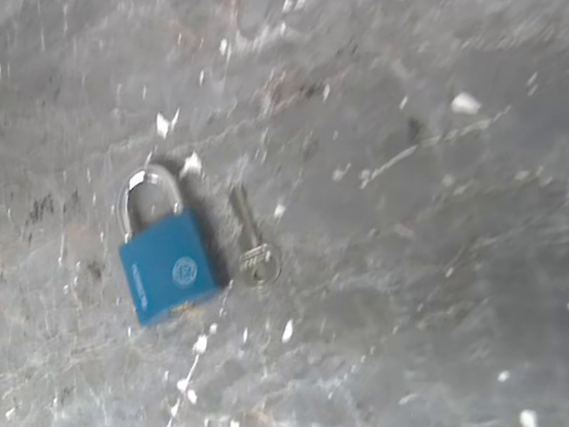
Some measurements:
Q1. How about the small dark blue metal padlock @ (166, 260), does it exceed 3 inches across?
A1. nope

